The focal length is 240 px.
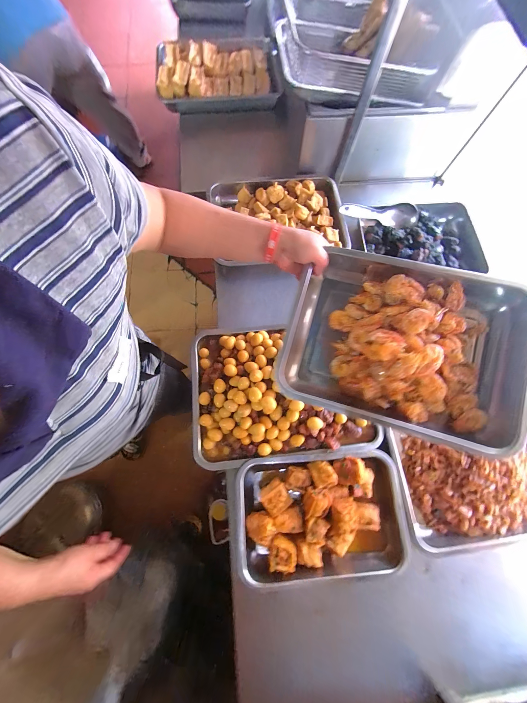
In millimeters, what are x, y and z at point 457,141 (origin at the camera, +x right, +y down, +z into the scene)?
(522, -566, 642)

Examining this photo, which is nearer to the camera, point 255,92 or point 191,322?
point 255,92

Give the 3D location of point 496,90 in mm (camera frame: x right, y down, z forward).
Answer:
(532, -596, 545)

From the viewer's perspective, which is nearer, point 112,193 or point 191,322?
point 112,193

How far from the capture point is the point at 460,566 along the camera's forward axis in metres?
0.467

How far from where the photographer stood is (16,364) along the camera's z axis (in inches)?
6.20

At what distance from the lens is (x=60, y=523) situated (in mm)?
944

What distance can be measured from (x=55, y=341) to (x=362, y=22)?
0.996m

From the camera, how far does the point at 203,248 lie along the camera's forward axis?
0.406 metres

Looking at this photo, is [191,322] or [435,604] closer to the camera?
[435,604]

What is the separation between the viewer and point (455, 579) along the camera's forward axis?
1.527ft

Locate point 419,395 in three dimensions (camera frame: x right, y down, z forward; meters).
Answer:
(0.243, 0.068, 0.372)

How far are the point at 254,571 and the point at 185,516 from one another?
2.616 feet

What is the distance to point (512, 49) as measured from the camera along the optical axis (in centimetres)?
48.5

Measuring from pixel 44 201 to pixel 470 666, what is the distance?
0.898 metres

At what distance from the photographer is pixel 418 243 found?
2.004ft

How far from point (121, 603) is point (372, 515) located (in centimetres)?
73.7

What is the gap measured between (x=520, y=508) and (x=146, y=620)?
2.955ft

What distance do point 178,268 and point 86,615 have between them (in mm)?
1478

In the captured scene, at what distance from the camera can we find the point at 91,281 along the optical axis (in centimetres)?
18.9

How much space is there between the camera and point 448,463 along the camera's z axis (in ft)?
1.586

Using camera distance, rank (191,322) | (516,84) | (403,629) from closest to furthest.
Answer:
(403,629) < (516,84) < (191,322)

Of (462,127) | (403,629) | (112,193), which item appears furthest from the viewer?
(462,127)
